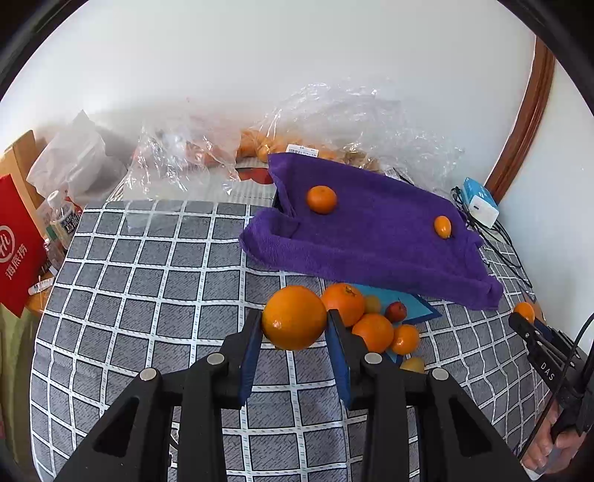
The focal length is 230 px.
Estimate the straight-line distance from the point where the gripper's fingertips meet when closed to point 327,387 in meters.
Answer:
0.090

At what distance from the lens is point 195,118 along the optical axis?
31.8cm

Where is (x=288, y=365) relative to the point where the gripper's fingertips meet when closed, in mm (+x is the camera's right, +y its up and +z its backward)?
(-4, -58, -49)

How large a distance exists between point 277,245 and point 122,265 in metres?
0.180

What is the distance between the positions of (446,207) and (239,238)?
378 mm

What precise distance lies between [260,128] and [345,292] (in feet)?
1.117

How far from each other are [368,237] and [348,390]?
0.255 metres

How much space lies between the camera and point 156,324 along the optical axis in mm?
178

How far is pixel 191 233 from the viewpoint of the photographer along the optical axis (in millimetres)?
250

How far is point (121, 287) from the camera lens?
190 mm

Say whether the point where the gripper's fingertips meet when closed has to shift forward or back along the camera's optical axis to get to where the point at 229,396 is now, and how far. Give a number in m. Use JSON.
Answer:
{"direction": "back", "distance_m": 0.070}

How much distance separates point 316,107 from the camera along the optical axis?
14.24 inches

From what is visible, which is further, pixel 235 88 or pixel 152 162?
pixel 235 88

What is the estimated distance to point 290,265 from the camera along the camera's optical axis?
0.773ft

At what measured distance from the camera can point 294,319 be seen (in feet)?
0.336

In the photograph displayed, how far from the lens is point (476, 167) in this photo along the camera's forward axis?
1.582 ft

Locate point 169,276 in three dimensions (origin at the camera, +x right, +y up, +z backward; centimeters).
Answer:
(-12.9, -2.0, -21.3)

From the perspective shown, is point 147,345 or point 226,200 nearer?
point 147,345

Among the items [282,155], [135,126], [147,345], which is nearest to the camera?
[147,345]

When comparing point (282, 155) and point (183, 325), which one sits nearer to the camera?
point (183, 325)

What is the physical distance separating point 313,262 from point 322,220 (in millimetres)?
90

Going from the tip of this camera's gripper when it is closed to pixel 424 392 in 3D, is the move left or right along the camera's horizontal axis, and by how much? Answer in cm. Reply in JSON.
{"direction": "right", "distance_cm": 4.5}

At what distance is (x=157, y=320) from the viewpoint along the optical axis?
0.593ft

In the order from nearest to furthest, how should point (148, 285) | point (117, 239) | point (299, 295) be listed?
point (299, 295) < point (148, 285) < point (117, 239)

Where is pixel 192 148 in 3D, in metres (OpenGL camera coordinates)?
(-0.152, 0.163, -0.291)

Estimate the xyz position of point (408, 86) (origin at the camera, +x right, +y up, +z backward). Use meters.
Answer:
(0.251, 0.371, -0.345)

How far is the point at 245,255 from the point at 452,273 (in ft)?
0.961
